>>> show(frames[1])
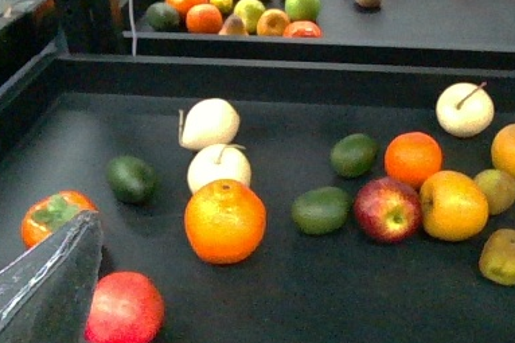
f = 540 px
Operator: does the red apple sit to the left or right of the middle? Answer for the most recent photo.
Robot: Left.
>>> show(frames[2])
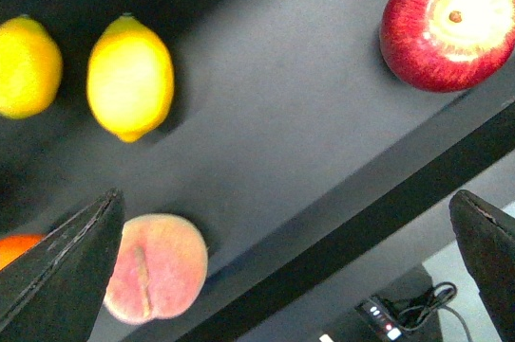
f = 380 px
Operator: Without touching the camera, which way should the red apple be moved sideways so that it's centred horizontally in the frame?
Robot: Left.
